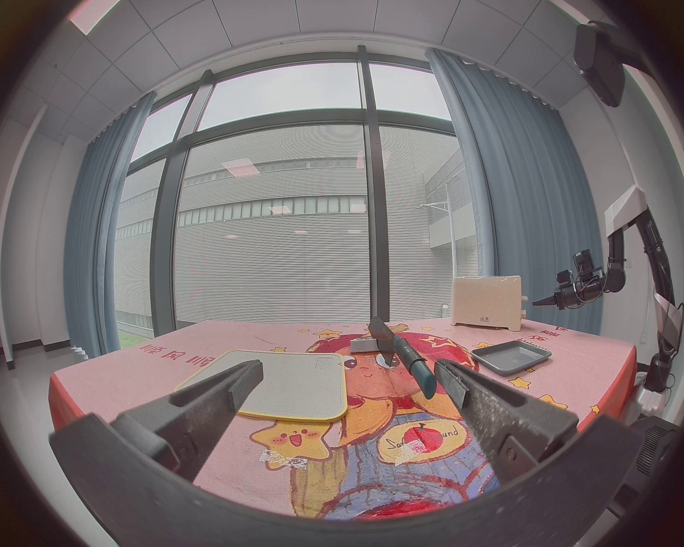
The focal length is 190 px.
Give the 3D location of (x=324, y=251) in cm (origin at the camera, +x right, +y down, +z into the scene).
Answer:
(-9.1, -11.4, 103.1)

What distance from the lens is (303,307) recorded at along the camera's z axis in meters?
1.02

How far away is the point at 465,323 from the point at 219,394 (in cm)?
64.6

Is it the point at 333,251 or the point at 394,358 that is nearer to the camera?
the point at 394,358

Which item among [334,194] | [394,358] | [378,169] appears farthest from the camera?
[334,194]

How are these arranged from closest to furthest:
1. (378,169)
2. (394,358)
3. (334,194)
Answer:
(394,358) < (378,169) < (334,194)

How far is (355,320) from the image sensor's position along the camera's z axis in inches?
39.83

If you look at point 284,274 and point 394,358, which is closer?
point 394,358

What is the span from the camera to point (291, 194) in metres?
1.05

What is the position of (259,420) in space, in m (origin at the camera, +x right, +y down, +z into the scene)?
(-0.097, 0.176, 0.172)

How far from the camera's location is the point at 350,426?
174 mm

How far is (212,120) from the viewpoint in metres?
1.08

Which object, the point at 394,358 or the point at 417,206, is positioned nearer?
the point at 394,358

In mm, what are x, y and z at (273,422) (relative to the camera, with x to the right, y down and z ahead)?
(-79, 176, 172)

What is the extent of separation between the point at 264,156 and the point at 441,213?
1.20 metres

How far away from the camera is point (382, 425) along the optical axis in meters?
0.17

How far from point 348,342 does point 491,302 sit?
443 mm

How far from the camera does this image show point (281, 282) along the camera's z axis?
3.381 ft

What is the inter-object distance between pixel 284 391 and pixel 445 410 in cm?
22.1

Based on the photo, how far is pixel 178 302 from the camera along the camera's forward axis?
1.04 metres

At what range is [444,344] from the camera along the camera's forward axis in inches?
15.61

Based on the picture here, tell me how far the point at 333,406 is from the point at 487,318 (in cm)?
52.2

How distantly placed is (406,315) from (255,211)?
1086mm
